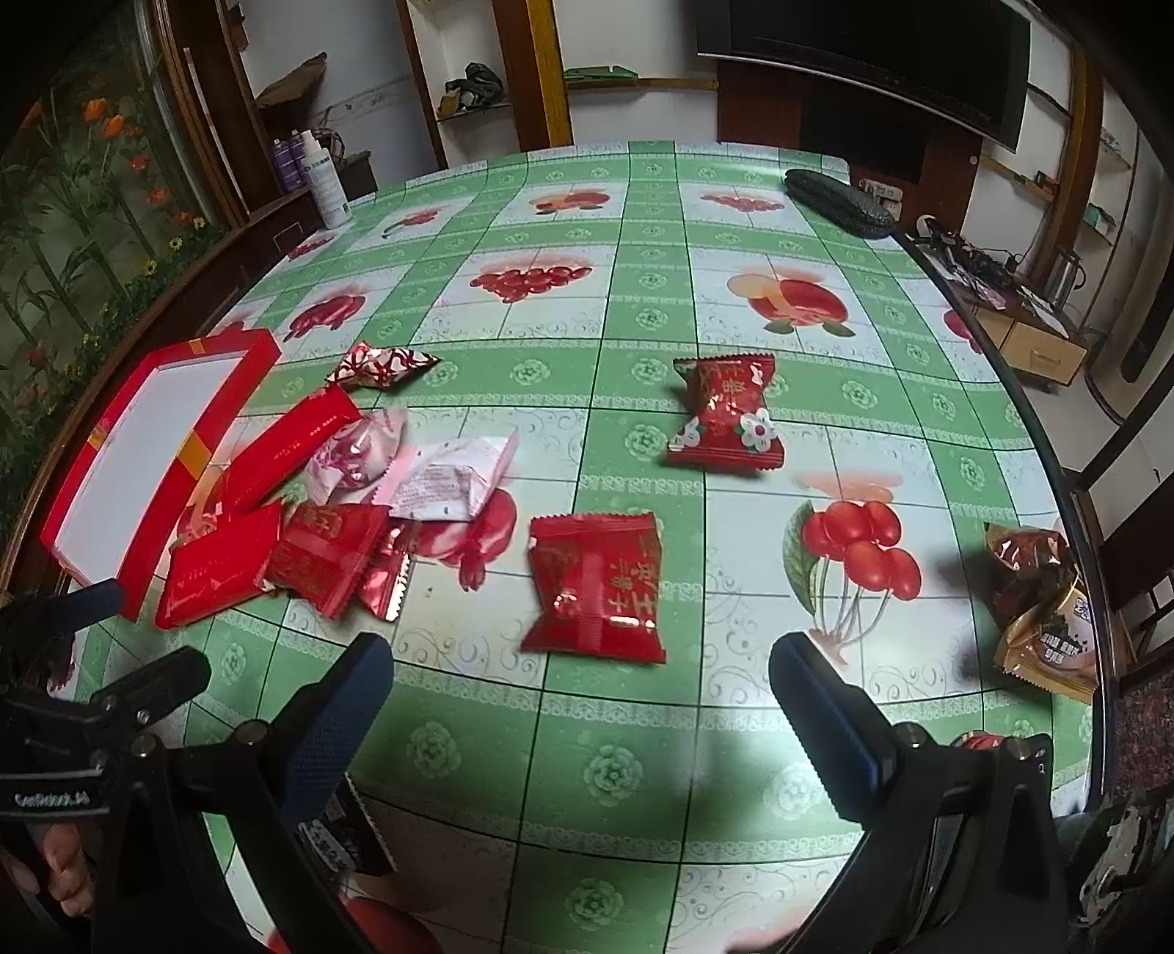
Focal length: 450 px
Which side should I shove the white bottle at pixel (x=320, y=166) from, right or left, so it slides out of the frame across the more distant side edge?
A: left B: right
A: left
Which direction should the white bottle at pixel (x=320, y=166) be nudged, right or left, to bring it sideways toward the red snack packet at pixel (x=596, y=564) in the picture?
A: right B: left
A: right
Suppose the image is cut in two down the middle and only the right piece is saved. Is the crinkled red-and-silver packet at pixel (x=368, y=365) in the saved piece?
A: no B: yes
A: no
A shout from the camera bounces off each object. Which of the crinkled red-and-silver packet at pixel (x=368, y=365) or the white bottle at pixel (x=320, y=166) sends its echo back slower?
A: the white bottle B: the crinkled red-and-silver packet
A: the white bottle
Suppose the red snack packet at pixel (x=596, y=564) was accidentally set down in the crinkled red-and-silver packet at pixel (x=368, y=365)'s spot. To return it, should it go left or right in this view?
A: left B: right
B: right
